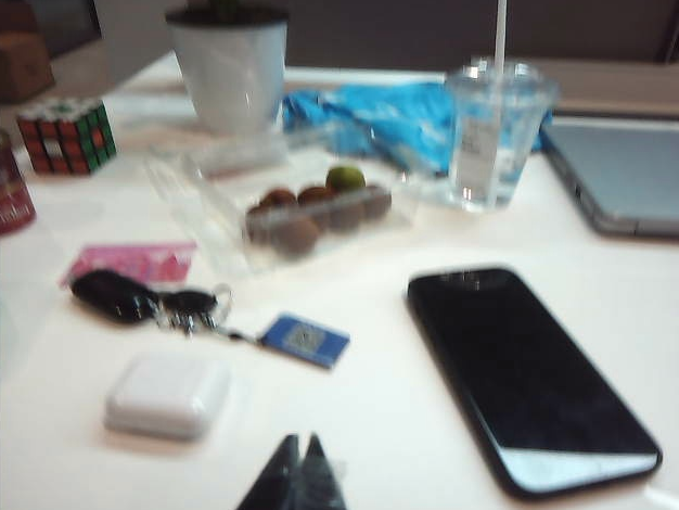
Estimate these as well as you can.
Question: Please determine how far apart point column 348, row 329 and the black phone seen at column 524, row 375 are. Roughly is fine.
Answer: 11 centimetres

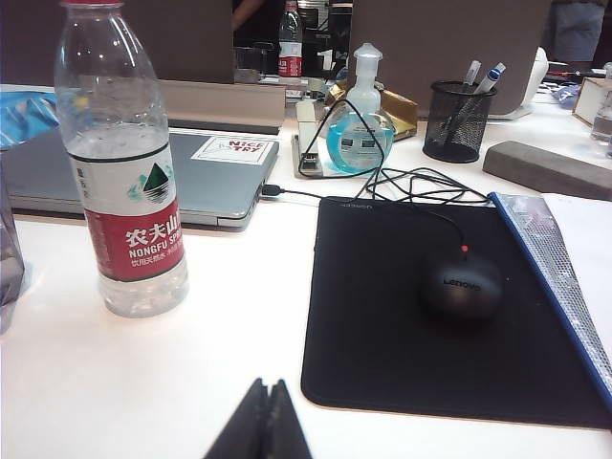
Question: Please determine how far apart the mouse seen at column 462, row 284 and the mug seen at column 9, row 269 are. Roughly is fine.
Answer: 34 centimetres

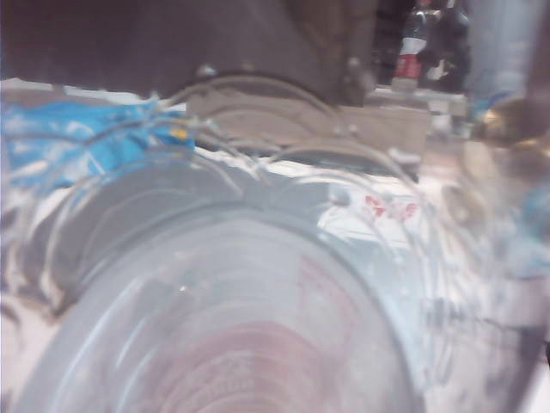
Question: Please determine how far apart point column 406, row 18 and point column 423, row 123 are. Roughly is fine.
Answer: 14 centimetres

